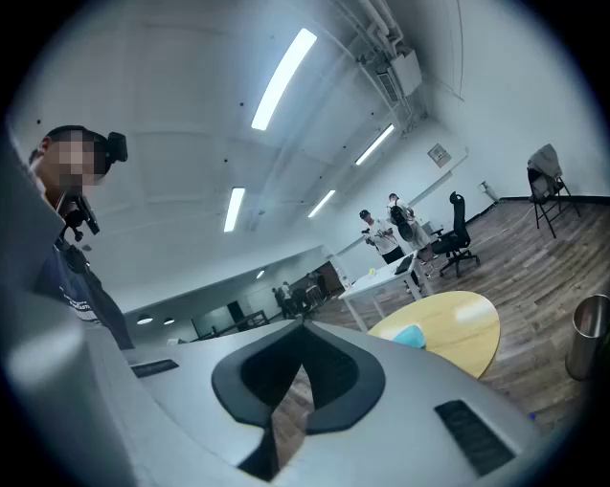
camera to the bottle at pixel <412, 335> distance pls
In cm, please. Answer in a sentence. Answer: Relative to the camera, the bottle at pixel <412, 335> sits at a depth of 41.2cm.
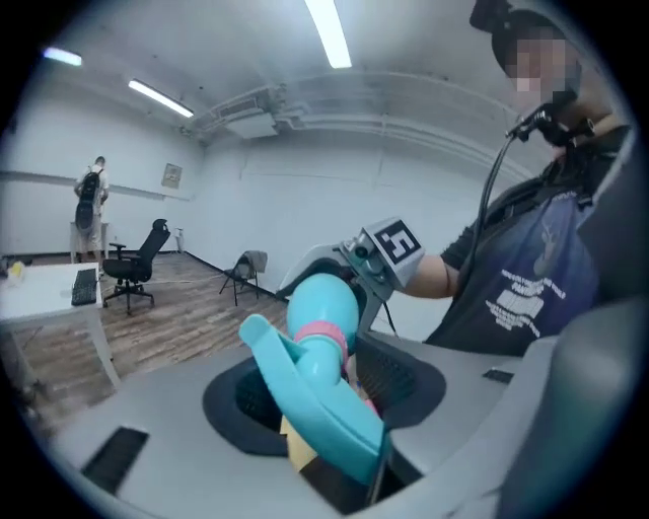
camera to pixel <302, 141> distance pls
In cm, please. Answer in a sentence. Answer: Relative to the camera, pixel <302, 141> sits at a depth of 259.2cm.
